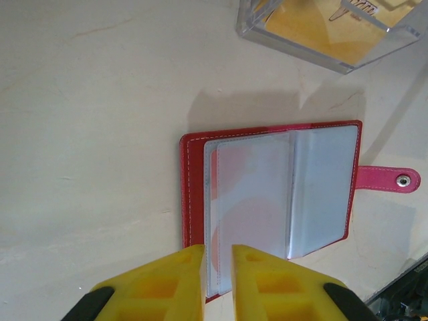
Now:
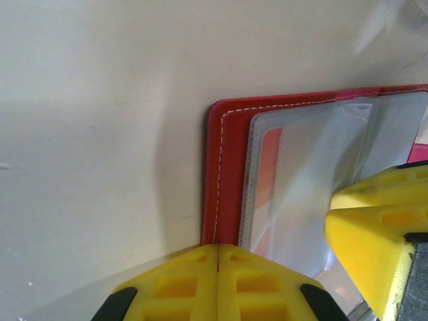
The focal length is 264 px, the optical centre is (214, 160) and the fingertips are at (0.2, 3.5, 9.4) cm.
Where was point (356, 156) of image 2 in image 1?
[290, 170]
